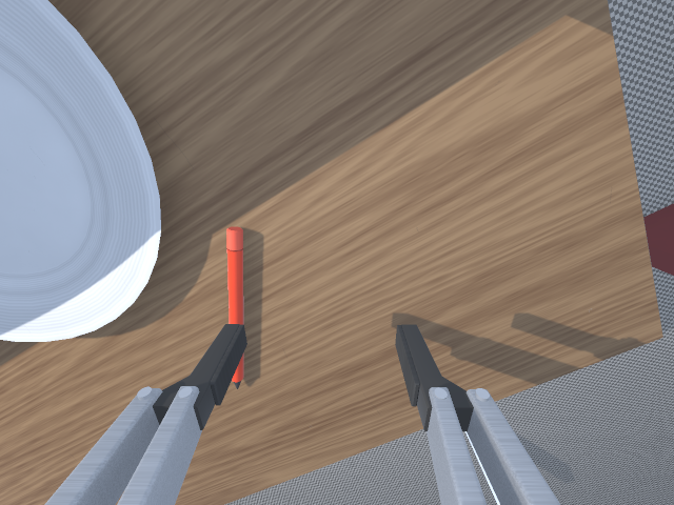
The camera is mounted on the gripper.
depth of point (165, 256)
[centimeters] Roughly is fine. about 20 cm
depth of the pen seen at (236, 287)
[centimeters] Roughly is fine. about 19 cm
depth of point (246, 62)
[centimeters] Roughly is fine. about 15 cm
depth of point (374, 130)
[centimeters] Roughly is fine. about 17 cm
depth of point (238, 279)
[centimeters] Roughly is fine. about 19 cm
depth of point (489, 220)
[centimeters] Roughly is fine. about 19 cm
